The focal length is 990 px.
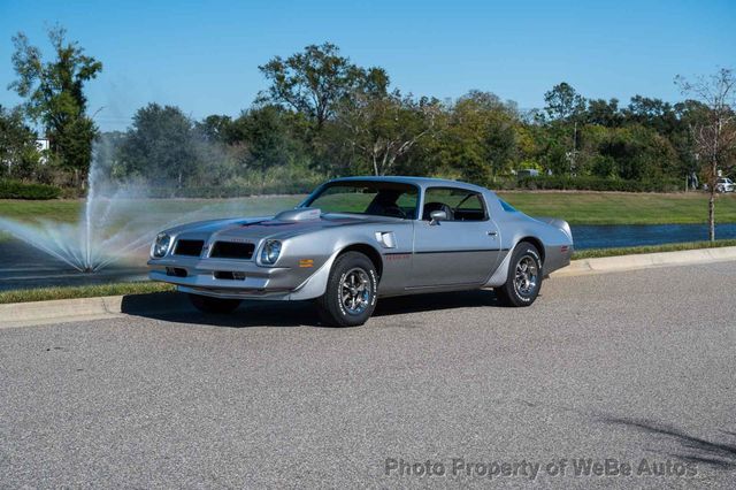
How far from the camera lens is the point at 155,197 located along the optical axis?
39375mm

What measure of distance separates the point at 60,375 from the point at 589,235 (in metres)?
26.1

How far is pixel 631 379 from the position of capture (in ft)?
24.9

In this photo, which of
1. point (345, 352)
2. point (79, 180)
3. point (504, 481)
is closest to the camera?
point (504, 481)

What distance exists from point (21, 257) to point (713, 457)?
62.6 ft

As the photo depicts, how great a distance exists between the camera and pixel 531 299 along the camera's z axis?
461 inches

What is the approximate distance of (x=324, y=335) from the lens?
9250mm

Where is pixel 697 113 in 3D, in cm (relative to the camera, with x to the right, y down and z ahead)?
(1028, -411, 3083)

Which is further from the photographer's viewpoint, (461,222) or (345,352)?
(461,222)

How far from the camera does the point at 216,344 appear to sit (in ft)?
28.2

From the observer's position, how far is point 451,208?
1129cm

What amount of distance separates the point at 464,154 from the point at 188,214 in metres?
27.9

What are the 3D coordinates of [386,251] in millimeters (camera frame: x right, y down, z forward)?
(191, 64, 9953)

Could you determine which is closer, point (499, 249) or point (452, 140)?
point (499, 249)

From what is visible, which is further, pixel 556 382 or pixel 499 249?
pixel 499 249

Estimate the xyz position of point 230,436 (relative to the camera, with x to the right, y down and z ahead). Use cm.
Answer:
(-78, 109, 563)

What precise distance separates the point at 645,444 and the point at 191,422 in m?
2.68

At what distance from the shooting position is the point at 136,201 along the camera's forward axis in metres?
37.8

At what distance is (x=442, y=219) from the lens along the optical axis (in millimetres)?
10648

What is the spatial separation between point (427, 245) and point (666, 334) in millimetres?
2563

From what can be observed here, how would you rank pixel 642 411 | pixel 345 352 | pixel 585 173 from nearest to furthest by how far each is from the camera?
pixel 642 411, pixel 345 352, pixel 585 173

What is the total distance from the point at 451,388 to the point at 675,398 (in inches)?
62.0

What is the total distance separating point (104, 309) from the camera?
10422 millimetres
